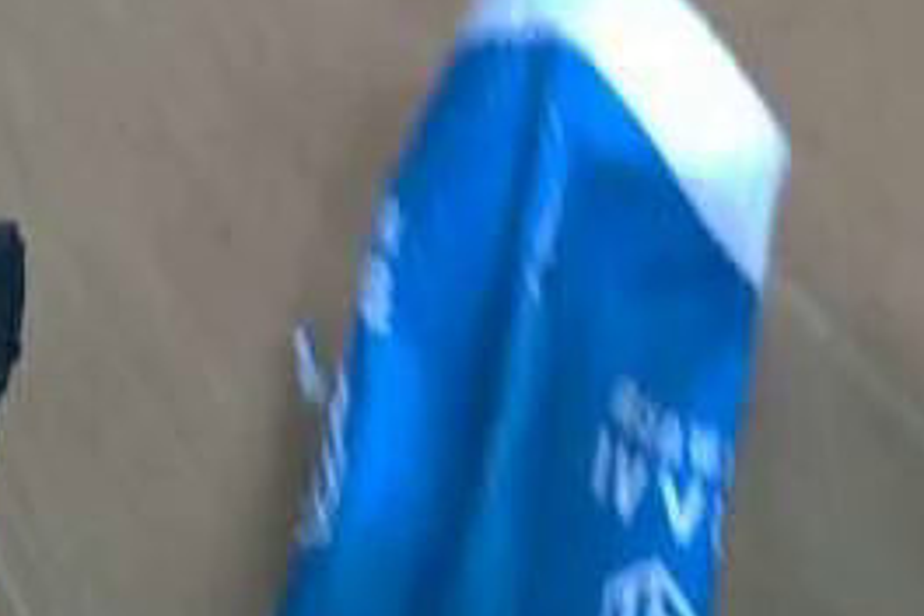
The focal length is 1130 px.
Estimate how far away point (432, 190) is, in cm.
18.7
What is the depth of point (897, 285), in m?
0.20
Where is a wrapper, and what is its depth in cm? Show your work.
Location: (540, 516)
Endpoints: (321, 444), (726, 502)
Apparent size = √((726 - 321)² + (502 - 444)²) = 409 px
True size ≈ 6.8 cm
Distance = focal length · true size / apparent size = 1130 · 6.8 / 409 = 18.8 cm
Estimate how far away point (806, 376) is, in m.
0.21
